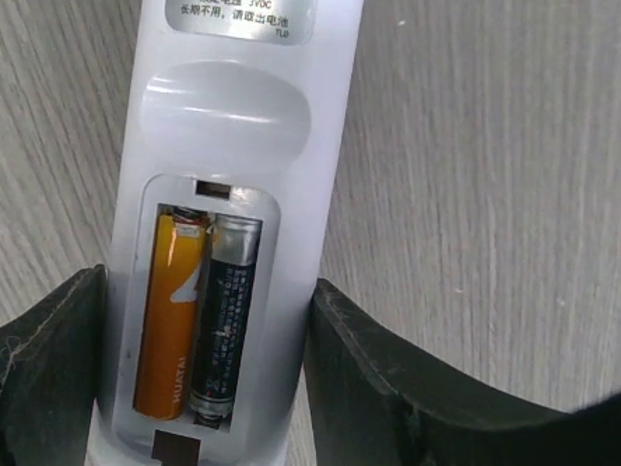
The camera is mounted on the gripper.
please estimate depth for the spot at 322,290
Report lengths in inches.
Depth: 5.1 in.
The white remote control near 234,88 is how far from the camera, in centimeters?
Roughly 11.1 cm from the viewpoint.
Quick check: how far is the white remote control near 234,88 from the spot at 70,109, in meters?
My estimate is 0.075 m.
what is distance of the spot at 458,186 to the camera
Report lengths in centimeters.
It's 21.8 cm away.
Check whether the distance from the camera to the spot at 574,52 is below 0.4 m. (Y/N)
Y.
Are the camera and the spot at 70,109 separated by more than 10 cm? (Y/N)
Y.
